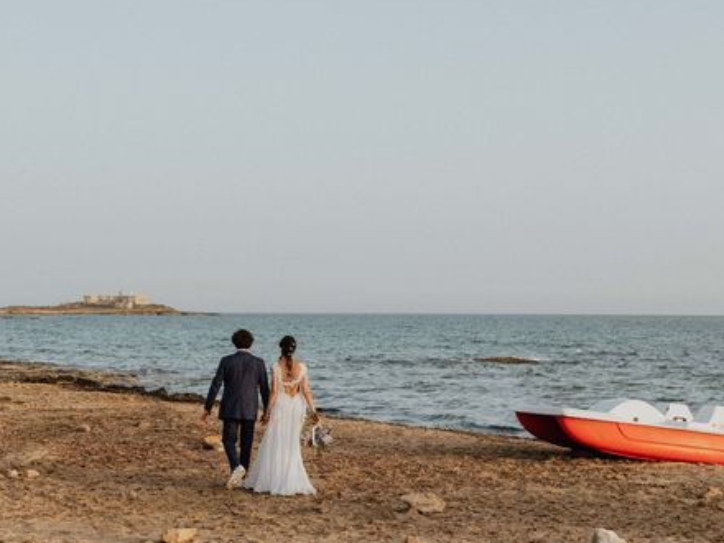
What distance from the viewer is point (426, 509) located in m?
10.6

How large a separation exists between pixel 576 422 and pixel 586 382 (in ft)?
86.5

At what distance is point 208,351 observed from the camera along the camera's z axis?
65.0 meters

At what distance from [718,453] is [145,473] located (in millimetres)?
9197

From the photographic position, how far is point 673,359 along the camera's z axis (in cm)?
5965

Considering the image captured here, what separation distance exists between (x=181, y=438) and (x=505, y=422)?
33.9 ft

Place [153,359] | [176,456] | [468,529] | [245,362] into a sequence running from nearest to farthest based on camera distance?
[468,529], [245,362], [176,456], [153,359]

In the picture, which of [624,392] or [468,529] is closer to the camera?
[468,529]

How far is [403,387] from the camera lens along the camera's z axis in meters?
34.9

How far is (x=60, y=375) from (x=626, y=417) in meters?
25.4

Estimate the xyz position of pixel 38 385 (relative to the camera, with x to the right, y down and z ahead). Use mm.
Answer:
(-10089, 3576, 29405)

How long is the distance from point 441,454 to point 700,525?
597 cm

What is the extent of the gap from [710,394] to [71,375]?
79.0ft

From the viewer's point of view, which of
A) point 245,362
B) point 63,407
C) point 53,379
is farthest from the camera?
point 53,379

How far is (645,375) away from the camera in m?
44.9

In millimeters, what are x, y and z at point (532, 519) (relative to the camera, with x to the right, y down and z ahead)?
(1866, 2719, 10505)

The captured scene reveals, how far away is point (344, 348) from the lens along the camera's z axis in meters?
70.3

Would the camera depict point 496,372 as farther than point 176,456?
Yes

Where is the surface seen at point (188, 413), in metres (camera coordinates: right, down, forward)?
(-4.04, 3.32, 22.04)

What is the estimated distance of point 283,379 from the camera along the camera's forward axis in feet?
36.9

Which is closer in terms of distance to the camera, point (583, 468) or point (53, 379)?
point (583, 468)

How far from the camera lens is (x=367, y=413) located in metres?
26.1

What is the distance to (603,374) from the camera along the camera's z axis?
152 ft
